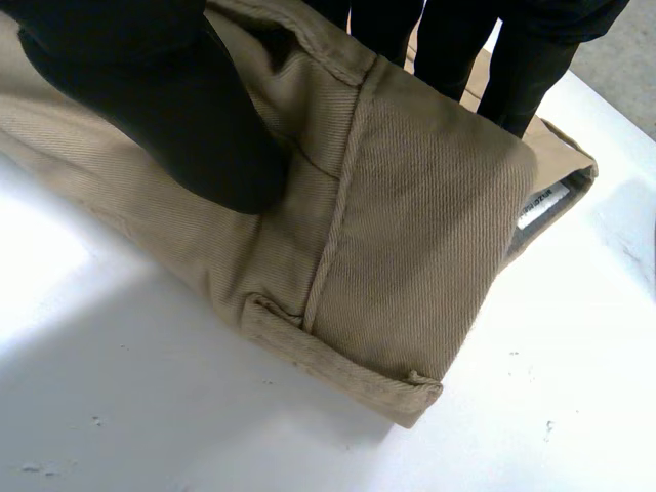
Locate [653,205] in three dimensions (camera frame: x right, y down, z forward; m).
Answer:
(0.336, -0.038, 0.408)

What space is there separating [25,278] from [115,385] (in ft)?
0.146

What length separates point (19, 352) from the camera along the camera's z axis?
0.372ft

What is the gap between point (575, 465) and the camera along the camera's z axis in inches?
6.95

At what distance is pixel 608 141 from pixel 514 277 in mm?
354

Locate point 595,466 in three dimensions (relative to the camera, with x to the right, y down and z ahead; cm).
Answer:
(12.2, 10.1, 18.1)

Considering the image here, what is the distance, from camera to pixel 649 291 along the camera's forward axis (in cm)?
29.6

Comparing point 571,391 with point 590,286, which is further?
point 590,286

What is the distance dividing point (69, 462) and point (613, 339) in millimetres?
278

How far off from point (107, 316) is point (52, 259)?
0.026m

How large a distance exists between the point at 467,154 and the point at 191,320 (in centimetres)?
10.3

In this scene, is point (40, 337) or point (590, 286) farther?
point (590, 286)

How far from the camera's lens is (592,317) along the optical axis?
24.6 cm

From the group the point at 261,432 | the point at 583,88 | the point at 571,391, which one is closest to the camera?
the point at 261,432

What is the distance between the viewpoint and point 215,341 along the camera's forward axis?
13.8 centimetres

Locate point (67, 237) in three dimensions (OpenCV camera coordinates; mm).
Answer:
(-87, -2, 136)

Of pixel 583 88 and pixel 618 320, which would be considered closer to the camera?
pixel 618 320

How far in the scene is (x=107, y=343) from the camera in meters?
0.124

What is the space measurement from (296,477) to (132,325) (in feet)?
0.233

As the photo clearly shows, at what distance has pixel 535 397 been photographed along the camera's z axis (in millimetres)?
189

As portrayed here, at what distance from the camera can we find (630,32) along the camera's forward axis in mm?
549

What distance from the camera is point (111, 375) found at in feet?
0.392

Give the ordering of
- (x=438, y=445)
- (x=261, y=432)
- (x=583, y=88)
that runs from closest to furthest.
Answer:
(x=261, y=432) → (x=438, y=445) → (x=583, y=88)
